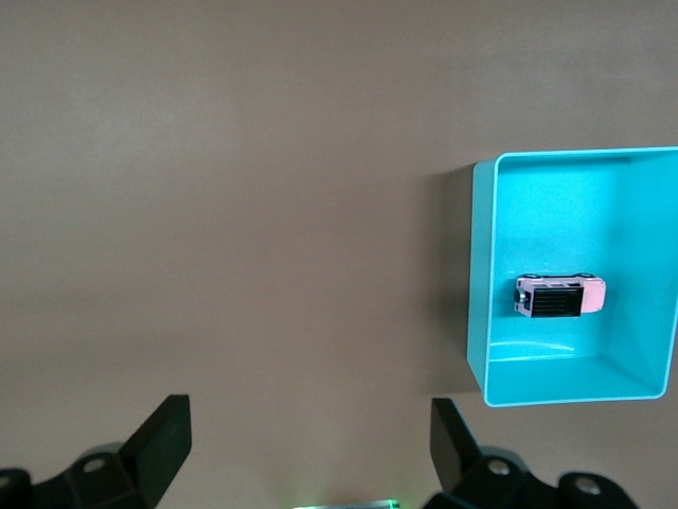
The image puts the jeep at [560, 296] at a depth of 55.5 cm.
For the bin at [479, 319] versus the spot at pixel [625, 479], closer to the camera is the bin at [479, 319].
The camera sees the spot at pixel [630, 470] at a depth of 68.0 cm.
